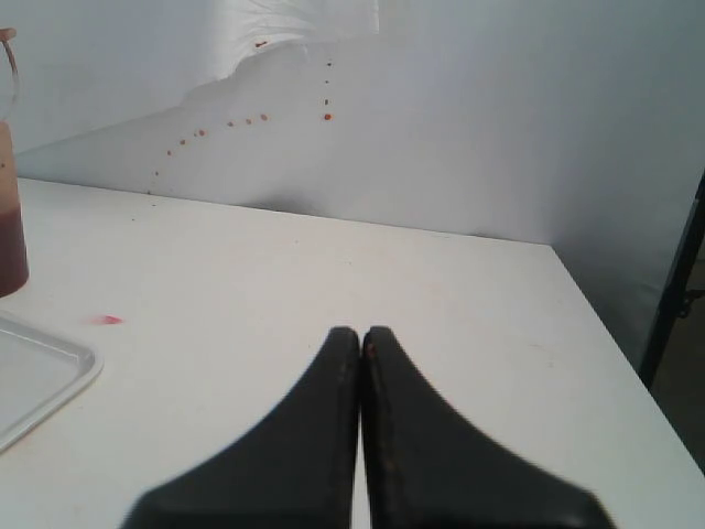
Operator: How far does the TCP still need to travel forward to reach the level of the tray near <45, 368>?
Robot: 0.252 meters
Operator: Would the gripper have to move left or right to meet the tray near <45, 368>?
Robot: Left
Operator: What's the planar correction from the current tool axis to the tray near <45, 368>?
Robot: Left 0.227 meters, down 0.157 meters
